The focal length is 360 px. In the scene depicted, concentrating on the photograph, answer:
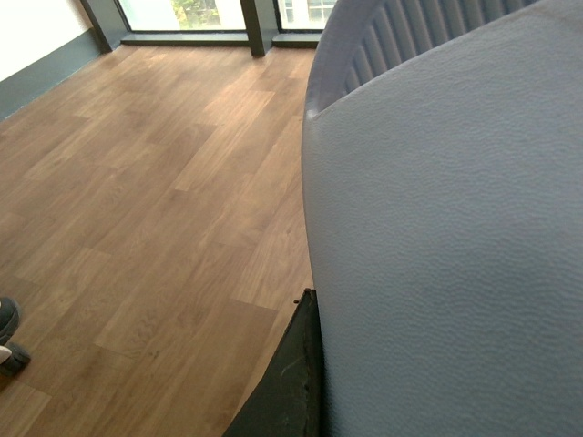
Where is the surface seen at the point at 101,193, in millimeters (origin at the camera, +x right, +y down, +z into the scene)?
(-552, -89, 1055)

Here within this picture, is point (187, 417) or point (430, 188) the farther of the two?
point (187, 417)

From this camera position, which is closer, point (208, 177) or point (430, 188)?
point (430, 188)

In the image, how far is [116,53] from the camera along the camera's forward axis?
183.4 cm

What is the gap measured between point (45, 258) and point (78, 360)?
1.148 feet

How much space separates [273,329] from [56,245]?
65.5 centimetres

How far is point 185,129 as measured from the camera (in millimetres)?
1210

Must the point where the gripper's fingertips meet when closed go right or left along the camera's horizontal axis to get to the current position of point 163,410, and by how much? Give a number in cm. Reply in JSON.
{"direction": "left", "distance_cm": 22.5}

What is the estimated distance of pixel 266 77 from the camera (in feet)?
4.545

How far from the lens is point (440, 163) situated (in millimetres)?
61

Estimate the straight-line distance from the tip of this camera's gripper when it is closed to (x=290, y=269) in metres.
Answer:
0.655

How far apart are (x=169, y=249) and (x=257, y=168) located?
1.065 ft

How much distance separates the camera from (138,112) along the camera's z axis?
1353 millimetres

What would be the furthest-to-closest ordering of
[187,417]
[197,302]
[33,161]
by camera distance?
[33,161] → [197,302] → [187,417]

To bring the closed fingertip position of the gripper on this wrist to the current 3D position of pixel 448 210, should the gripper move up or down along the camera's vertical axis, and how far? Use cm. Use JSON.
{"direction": "up", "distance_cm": 2.4}

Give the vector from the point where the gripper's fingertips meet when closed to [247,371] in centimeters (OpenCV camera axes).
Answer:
(-8.4, 23.6, 52.7)

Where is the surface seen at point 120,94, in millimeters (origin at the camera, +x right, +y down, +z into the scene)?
(-703, -536, 1492)

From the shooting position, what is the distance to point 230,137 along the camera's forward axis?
1133 millimetres

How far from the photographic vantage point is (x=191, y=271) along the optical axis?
79.6 centimetres

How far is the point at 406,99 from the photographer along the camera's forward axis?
2.62 inches

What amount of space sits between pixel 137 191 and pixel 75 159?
1.162 ft

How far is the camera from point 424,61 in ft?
0.218

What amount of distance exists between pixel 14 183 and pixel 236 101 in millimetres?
775

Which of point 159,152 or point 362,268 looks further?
point 159,152

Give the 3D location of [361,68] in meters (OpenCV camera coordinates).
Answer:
(0.018, -0.039, 0.091)

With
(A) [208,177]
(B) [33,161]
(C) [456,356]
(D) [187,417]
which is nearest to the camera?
(C) [456,356]

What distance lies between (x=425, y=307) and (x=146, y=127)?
136.0cm
